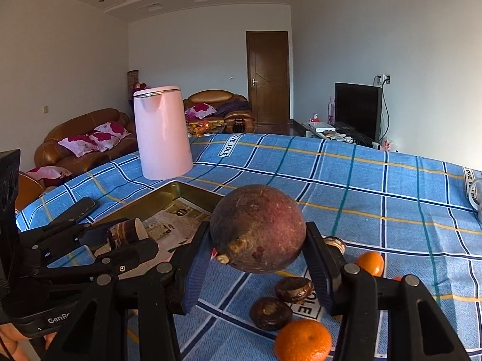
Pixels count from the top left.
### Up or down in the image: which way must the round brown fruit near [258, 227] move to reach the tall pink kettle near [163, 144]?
up

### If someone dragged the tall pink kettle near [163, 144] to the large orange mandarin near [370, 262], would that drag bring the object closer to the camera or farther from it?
closer

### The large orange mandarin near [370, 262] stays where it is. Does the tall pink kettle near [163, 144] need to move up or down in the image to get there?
down

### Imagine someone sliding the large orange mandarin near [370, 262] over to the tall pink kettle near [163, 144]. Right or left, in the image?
left

